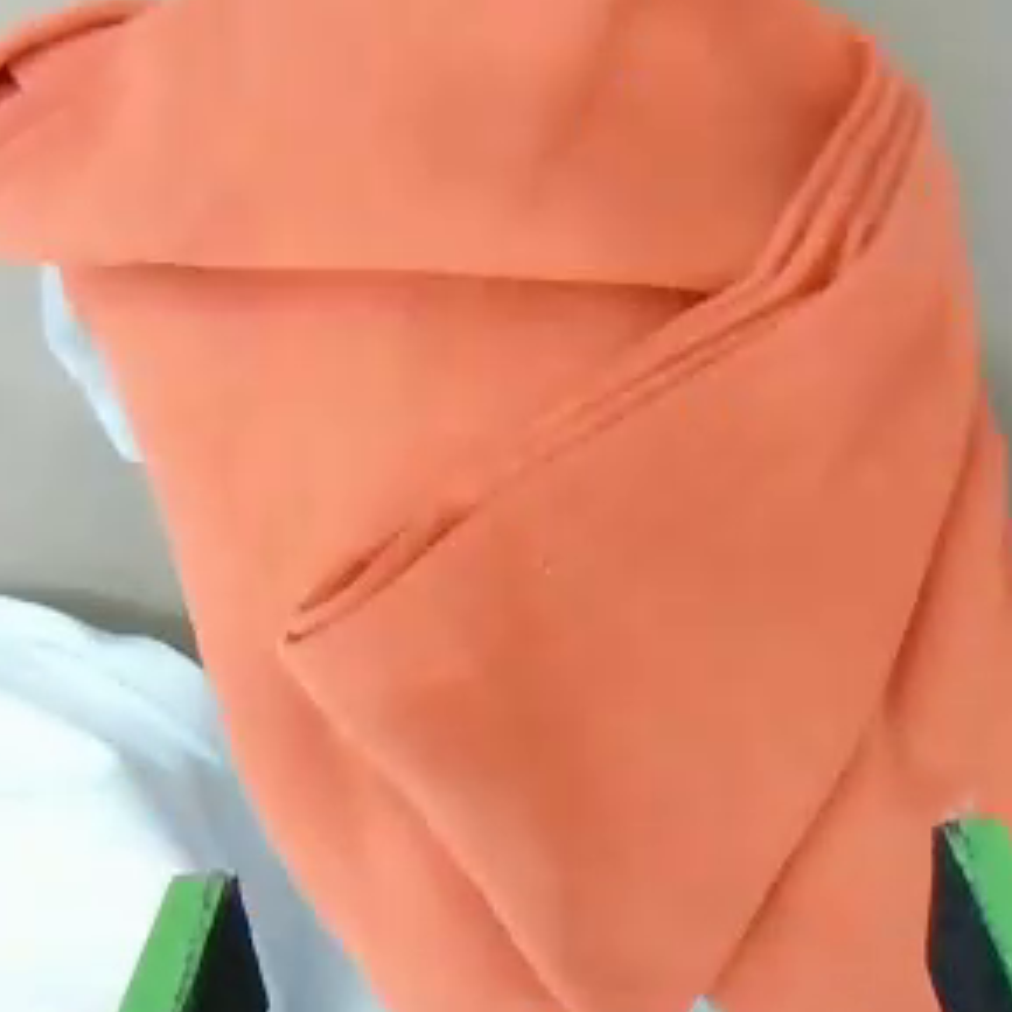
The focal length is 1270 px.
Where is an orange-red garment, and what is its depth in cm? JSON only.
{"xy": [513, 253], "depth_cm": 19.9}
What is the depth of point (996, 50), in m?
0.244
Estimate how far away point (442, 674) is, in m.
0.208
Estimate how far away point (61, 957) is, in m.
0.240
